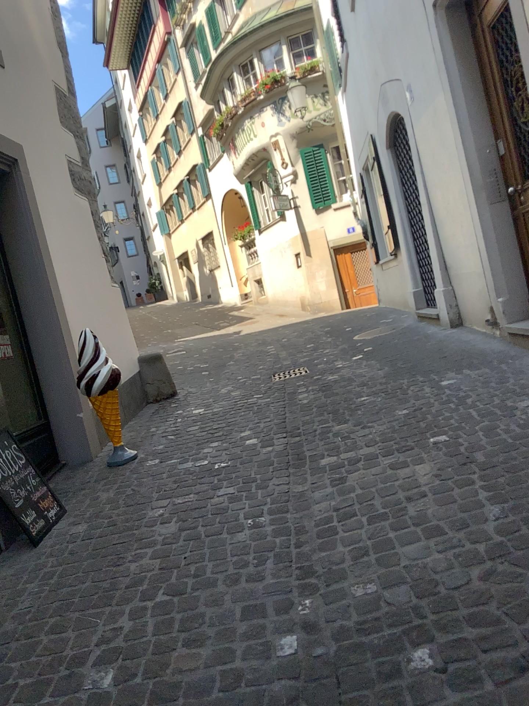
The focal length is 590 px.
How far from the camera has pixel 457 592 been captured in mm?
1885

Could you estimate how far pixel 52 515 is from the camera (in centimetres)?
322

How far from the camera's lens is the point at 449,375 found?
4266mm

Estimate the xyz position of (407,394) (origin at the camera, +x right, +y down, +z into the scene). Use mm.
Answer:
(987, 301, 4074)

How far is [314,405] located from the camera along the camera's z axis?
14.5 ft

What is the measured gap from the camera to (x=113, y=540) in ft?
9.45

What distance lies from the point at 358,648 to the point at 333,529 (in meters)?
0.74

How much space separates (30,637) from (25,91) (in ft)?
13.9

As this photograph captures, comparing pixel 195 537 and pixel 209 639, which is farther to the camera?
pixel 195 537

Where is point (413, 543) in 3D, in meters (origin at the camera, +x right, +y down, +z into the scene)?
(0.56, 0.73, 2.23)

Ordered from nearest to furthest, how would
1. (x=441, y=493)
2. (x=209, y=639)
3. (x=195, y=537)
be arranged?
(x=209, y=639) → (x=441, y=493) → (x=195, y=537)

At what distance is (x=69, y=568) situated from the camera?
270cm

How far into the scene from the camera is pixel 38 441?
4.47 m

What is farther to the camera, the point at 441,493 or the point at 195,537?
the point at 195,537

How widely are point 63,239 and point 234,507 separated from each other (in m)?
2.98

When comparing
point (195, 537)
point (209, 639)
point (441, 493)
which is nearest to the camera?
point (209, 639)

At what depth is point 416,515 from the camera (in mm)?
2416

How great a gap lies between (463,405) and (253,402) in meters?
1.91

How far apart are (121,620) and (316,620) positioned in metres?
0.75

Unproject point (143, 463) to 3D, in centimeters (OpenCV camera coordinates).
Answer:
(-83, 76, 399)

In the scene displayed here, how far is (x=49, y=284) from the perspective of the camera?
4.31 m

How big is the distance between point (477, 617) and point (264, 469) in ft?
5.71
